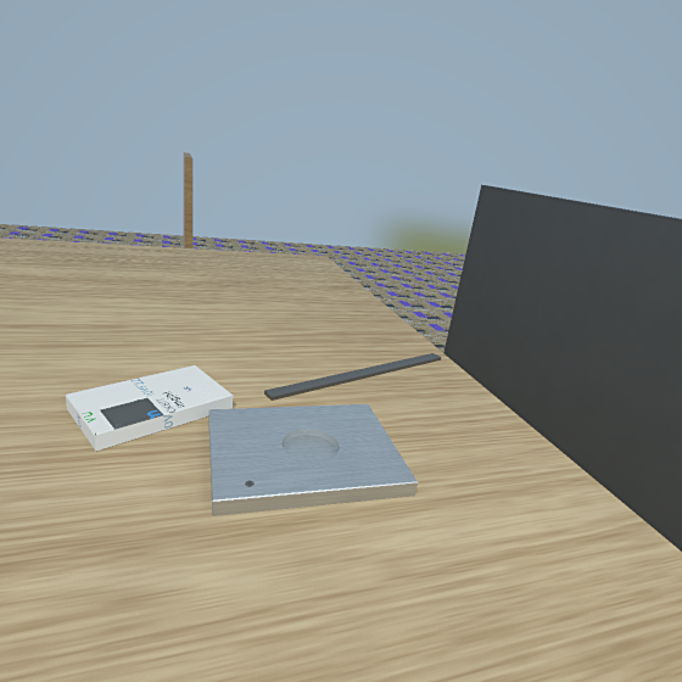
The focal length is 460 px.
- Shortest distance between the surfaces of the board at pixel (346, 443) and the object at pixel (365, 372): 1.1 in
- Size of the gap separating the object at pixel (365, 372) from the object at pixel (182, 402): 1.3 in
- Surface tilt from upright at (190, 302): 90°
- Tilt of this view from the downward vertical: 68°
